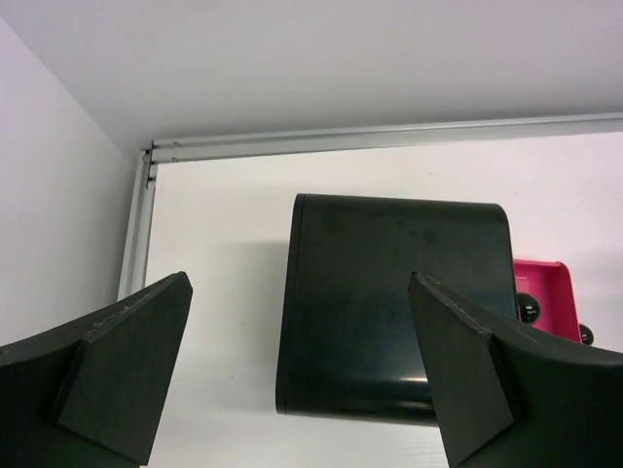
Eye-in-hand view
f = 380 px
**Question:** Between the metal rail at pixel (x=389, y=136) and the point at (x=185, y=138), what's the distance, in centimeters? Roughly is fine.
**Answer:** 32

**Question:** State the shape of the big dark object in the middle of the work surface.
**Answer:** It is roughly square with rounded edges.

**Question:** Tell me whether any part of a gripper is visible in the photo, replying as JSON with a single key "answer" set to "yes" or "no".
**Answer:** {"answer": "yes"}

**Question:** How distant is the point at (x=35, y=123) from the point at (x=383, y=240), in centimeters? Roughly is fine.
**Answer:** 44

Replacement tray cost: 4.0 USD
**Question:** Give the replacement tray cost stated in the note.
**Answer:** 4.0 USD

**Question:** What distance is the metal rail at pixel (x=389, y=136) from the camera at, in centimeters? Roughly is fine.
**Answer:** 58

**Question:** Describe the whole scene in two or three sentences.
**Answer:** A large, dark, glossy object with rounded edges sits on a white surface, with a pink tray and small round black items partly visible to its right. Two dark gripper fingers reach in from the bottom corners. Pale walls and metal rails border the surface at the back and left.

